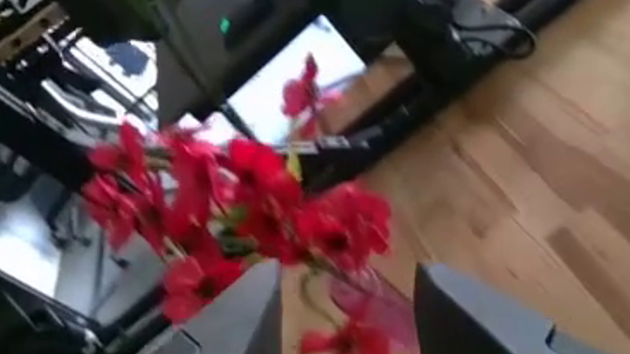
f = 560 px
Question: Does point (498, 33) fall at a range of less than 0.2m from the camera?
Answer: No.

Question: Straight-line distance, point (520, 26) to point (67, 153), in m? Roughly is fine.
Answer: I'd say 0.49m.

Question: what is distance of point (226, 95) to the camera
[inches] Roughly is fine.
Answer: The depth is 39in.

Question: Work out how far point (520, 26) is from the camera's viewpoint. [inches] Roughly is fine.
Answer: About 24in from the camera.

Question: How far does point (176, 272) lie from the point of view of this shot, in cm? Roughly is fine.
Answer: Point (176, 272) sits about 24cm away.

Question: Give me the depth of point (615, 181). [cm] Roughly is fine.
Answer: The depth is 45cm.

